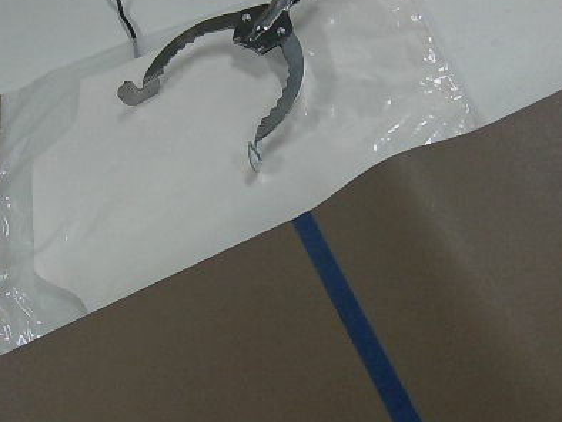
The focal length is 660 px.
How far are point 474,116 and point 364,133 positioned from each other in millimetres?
73

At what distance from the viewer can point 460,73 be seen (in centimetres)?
48.1

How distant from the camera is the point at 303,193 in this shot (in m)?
0.453

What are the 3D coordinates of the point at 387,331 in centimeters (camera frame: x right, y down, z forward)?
(4.5, 5.1, 28.4)

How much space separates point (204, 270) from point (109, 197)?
19.6 cm

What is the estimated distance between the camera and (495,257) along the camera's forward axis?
290 mm

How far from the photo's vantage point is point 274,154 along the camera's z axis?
476mm

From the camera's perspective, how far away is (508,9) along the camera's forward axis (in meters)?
0.502

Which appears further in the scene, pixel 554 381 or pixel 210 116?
pixel 210 116

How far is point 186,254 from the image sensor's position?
17.62 inches

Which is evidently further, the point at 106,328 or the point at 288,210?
the point at 288,210

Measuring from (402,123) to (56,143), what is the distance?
27.6 centimetres

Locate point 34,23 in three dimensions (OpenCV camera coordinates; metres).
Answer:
(-0.236, -0.180, 0.630)

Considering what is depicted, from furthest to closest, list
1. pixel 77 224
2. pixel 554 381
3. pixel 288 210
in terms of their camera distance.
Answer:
pixel 77 224, pixel 288 210, pixel 554 381

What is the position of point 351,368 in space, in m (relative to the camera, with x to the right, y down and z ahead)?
(0.030, 0.066, 0.280)

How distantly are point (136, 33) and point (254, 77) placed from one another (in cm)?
13.9

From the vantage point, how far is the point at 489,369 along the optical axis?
0.874 feet

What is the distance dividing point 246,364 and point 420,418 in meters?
0.077

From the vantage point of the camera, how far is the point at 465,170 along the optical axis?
314 mm

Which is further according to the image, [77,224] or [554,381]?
[77,224]

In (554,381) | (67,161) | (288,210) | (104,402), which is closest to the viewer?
(554,381)

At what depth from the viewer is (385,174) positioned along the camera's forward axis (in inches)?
12.47

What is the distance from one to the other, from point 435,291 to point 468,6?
0.989 ft
